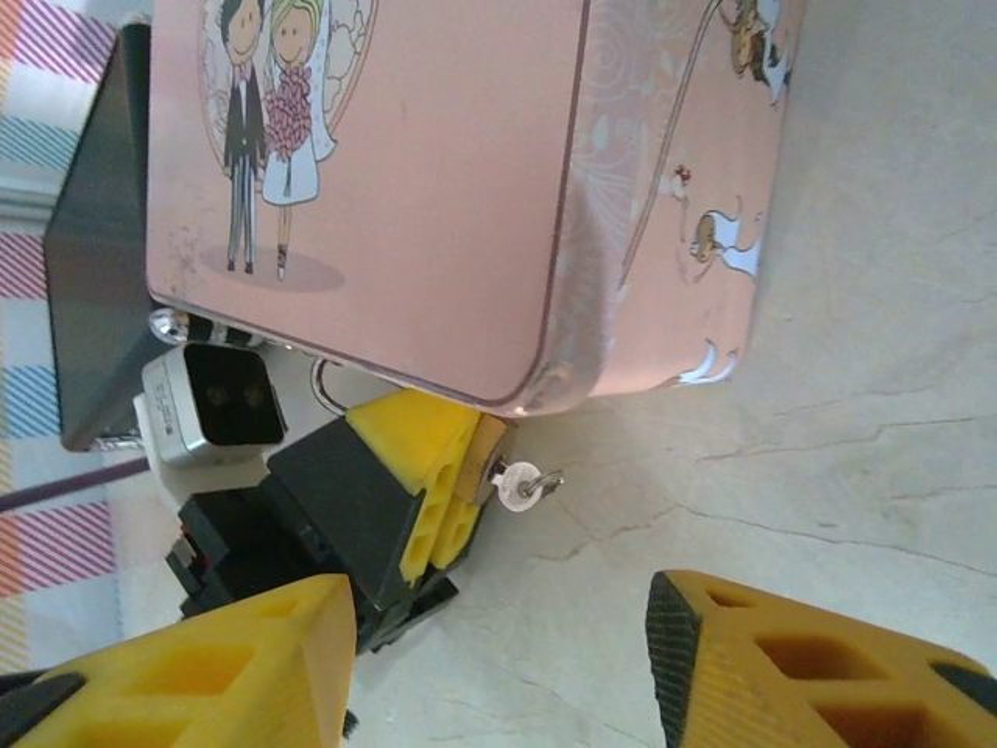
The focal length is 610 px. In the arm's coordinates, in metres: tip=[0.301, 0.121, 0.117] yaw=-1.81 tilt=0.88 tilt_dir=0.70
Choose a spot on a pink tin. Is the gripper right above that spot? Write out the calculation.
Pink tin: at (496, 206)
Where the gripper would land: (768, 502)
Gap right in the picture ≈ -0.018 m
Gap up in the picture ≈ 0.069 m
Picture right, in the arm's axes = (cos(yaw), sin(yaw)) = (cos(-1.81), sin(-1.81)) = (-0.237, -0.972)
Picture up, in the arm's axes = (-sin(yaw), cos(yaw)) = (0.972, -0.237)
Move = gap right × picture right + gap up × picture up = -0.018 × (-0.237, -0.972) + 0.069 × (0.972, -0.237) = (0.071, 0.001) m
Target = tip + move = (0.301, 0.121) + (0.071, 0.001) = (0.372, 0.122) m
Distance to move = √(0.071² + 0.001²) = 0.071 m
Lined up (within 0.02 m)? 0.071 ≥ 0.02, so no
